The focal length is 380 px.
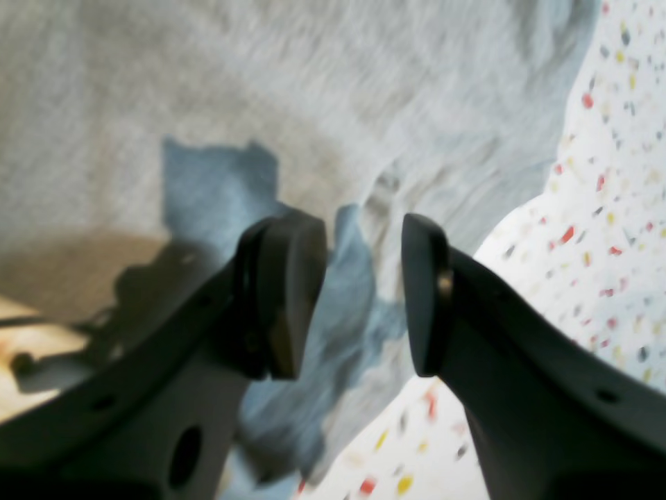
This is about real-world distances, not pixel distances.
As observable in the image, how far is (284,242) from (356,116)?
12.3cm

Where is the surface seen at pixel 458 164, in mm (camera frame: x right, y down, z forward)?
(74, -50, 221)

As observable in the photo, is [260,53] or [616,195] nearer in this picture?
[260,53]

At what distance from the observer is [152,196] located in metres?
0.150

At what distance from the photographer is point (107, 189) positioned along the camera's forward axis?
14.3 centimetres

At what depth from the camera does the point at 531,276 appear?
26.4 centimetres

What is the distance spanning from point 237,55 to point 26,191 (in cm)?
9.2

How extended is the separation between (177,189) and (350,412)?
0.140 metres

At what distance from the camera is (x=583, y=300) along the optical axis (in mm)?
299

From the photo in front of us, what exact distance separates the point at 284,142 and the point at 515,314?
132mm

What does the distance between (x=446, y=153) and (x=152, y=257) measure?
0.528 ft

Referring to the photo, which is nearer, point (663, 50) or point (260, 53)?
point (260, 53)

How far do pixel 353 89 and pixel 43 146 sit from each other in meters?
0.129

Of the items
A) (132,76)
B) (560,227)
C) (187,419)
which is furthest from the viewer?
(560,227)

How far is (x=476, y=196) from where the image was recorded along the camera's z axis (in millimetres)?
230

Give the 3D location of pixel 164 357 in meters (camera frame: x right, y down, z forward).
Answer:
(-0.029, 0.018, 0.066)

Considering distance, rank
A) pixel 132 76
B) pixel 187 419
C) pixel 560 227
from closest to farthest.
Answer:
pixel 187 419, pixel 132 76, pixel 560 227

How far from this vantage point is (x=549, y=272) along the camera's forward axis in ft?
0.905

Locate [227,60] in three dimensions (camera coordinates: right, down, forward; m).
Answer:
(-0.043, -0.078, 0.157)

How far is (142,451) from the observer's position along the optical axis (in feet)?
0.187

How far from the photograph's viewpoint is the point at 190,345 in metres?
0.069

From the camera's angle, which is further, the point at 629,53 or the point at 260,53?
the point at 629,53

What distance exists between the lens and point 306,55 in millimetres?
174
